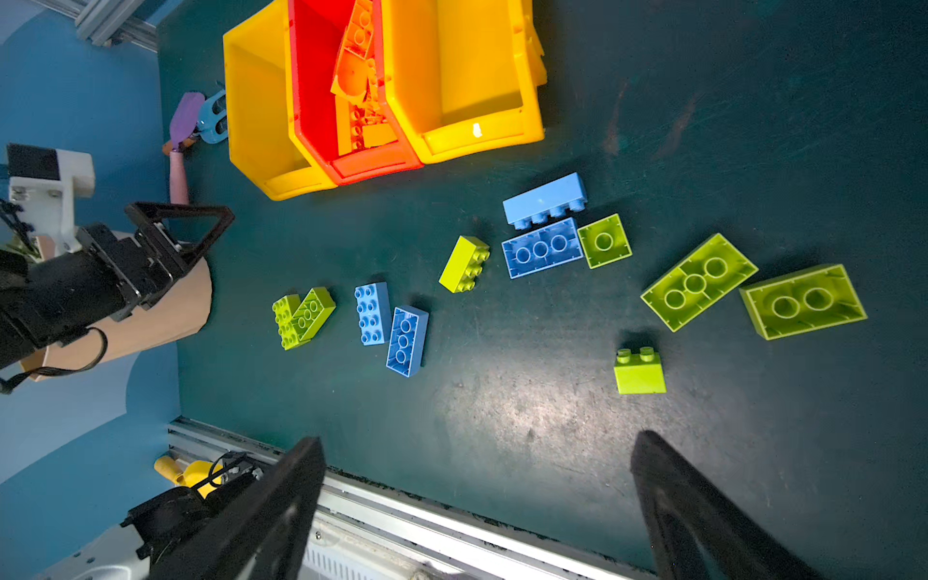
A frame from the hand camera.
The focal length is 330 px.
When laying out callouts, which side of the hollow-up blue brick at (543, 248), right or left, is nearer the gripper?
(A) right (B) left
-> (B)
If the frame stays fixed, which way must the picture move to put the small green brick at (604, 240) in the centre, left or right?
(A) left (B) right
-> (A)
